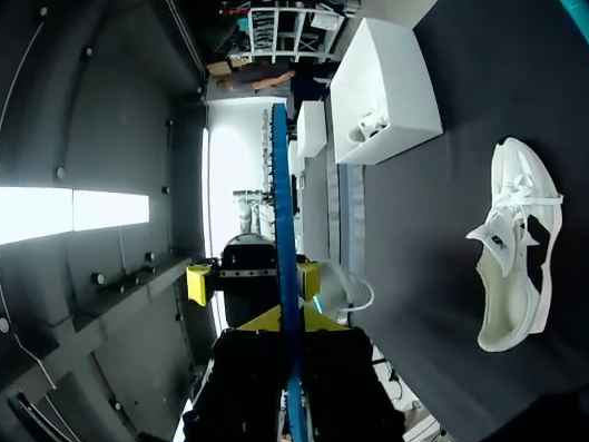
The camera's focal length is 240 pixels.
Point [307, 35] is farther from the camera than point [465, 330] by 2.9 metres.
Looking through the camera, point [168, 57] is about 2.9 metres away.
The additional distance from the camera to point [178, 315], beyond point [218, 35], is 2.1 metres.
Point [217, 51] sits 2.8 metres from the camera.
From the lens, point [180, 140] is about 4.5 metres away.
